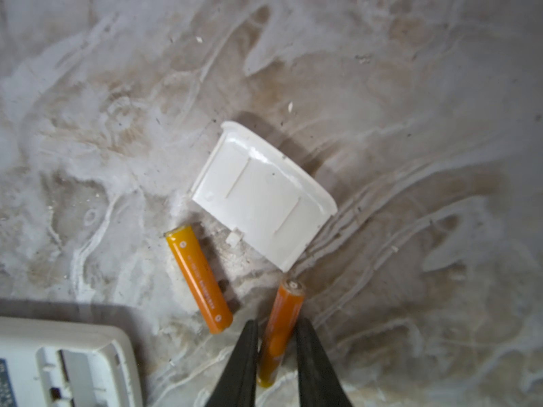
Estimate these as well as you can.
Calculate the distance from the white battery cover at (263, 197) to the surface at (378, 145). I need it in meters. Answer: about 0.05 m
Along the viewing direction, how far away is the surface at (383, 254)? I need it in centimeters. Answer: about 8 cm
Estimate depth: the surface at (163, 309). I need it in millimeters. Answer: about 107 mm
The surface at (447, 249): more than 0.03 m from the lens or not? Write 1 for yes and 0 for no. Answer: 1
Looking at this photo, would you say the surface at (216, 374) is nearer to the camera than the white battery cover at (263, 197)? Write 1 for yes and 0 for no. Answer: 0
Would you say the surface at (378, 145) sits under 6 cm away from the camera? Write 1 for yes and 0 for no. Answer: 0
